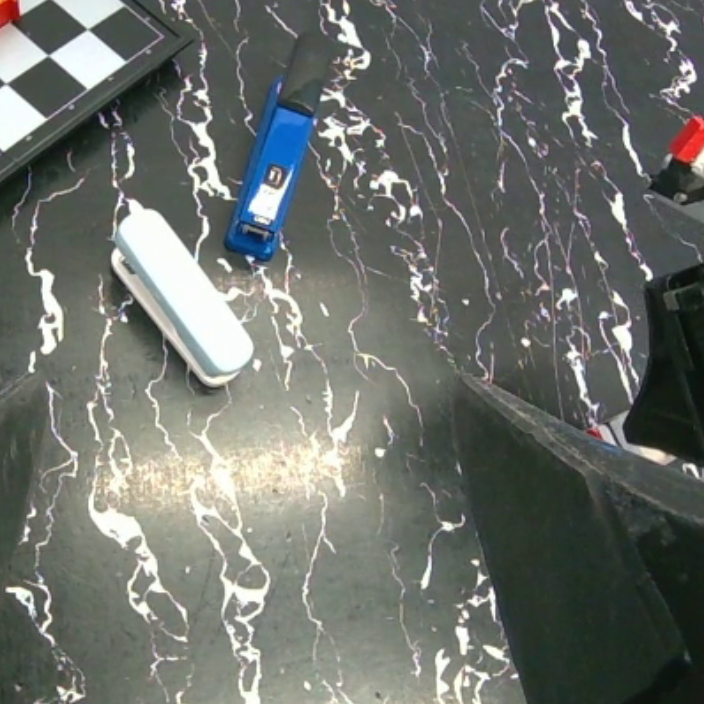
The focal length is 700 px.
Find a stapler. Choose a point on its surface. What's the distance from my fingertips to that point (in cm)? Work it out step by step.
Where the fingertips would meet: pixel (248, 393), depth ≈ 14.9 cm
Stapler: pixel (154, 262), depth ≈ 38.0 cm
Forward = object depth - fingertip depth = 38.0 - 14.9 = 23.1 cm
Right of the fingertips ≈ -5.4 cm
Down from the fingertips ≈ -4.3 cm
Distance = √(forward² + right² + down²) = √(23.1² + (-5.4)² + (-4.3)²) = 24.1 cm
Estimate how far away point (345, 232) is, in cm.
47.2
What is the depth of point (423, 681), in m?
0.371
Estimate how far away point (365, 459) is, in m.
0.412
